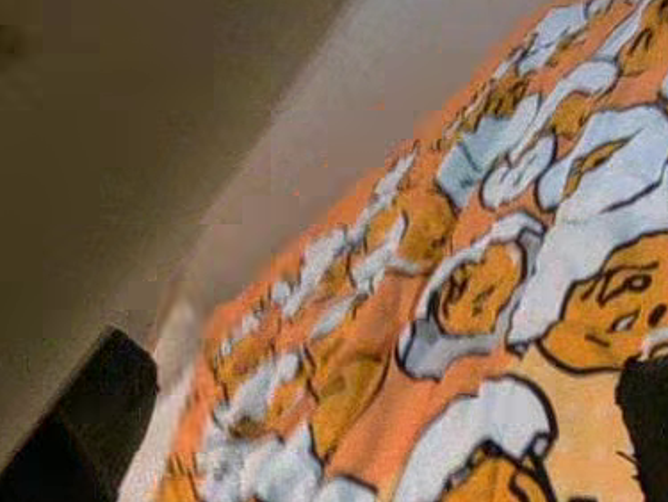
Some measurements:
Seen from the camera, of the spot at pixel 407,353 and the spot at pixel 659,310 the further one is the spot at pixel 407,353.
The distance from the camera to the yellow blanket at 506,291 is 58cm.
The spot at pixel 11,285 lies at a distance from the yellow blanket at 506,291 of about 55cm.
The camera depth at the spot at pixel 11,285 is 6cm.
The spot at pixel 105,73 lies at roughly 6cm from the camera.
As for the spot at pixel 61,205 and the spot at pixel 549,429, the farther away is the spot at pixel 549,429.
The camera is separated from the spot at pixel 446,225 by 80cm.
